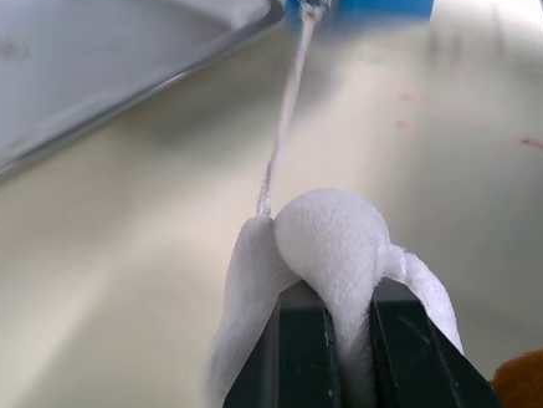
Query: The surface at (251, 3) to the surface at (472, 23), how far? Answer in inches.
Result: approx 8.9 inches
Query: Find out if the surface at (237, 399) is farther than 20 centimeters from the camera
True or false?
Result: false
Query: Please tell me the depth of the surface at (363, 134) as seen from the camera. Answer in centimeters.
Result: Roughly 27.2 centimeters from the viewpoint.
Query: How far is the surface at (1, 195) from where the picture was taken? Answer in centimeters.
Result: 19.0 centimeters.
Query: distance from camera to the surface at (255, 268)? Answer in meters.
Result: About 0.094 meters.
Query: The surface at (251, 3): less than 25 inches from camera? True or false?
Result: true
